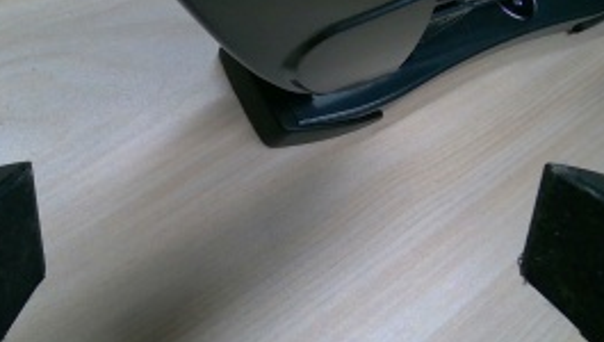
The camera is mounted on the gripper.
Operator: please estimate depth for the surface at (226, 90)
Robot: 7.1 in
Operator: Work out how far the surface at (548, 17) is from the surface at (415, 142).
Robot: 3.7 in
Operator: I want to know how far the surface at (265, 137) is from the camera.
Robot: 6.9 in
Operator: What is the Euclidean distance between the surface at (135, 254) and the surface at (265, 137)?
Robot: 2.4 in
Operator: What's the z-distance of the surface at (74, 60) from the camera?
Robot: 6.4 in
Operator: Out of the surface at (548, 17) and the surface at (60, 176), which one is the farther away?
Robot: the surface at (548, 17)
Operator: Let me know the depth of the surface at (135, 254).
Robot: 5.9 in
